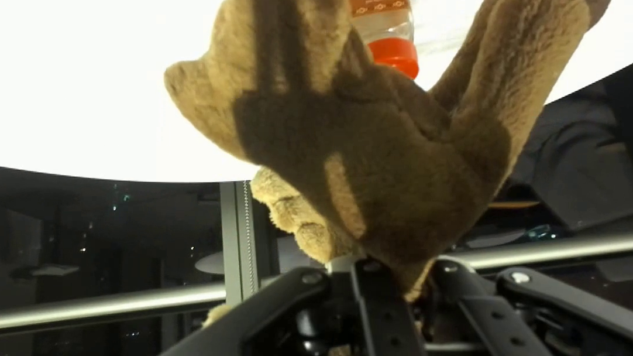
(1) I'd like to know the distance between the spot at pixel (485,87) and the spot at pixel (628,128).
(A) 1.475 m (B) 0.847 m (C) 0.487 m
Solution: (A) 1.475 m
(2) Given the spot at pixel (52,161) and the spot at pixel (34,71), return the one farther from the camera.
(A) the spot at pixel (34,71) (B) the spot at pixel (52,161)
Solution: (B) the spot at pixel (52,161)
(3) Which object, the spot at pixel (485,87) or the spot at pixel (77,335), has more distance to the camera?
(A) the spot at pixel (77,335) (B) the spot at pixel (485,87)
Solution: (A) the spot at pixel (77,335)
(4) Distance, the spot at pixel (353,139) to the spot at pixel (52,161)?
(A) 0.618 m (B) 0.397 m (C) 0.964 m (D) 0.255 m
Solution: (A) 0.618 m
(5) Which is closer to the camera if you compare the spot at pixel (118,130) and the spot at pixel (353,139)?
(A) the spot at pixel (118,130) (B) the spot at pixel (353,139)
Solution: (B) the spot at pixel (353,139)
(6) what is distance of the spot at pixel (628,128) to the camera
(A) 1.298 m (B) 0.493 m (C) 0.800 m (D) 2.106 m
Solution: (A) 1.298 m
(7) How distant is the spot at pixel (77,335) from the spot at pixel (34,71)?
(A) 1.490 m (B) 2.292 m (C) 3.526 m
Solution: (C) 3.526 m
